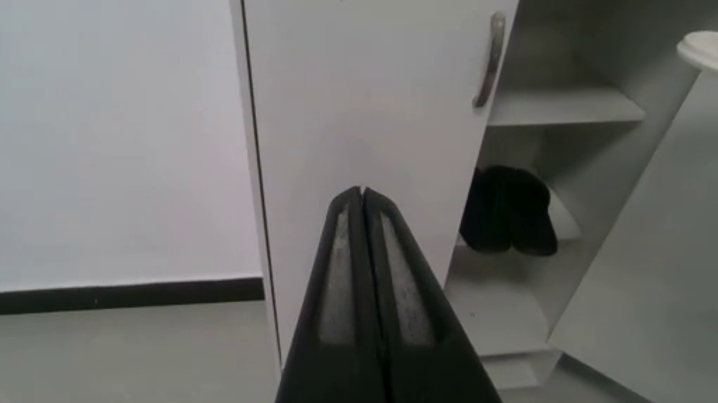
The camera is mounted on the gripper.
point column 122, row 195 z-depth (inches): 28.5
point column 455, row 155–point column 569, row 347 distance (inches): 17.1
camera range to point column 455, row 155 (inches): 18.5
Euclidean distance point column 489, row 225 to point column 555, row 236 (inches): 3.9
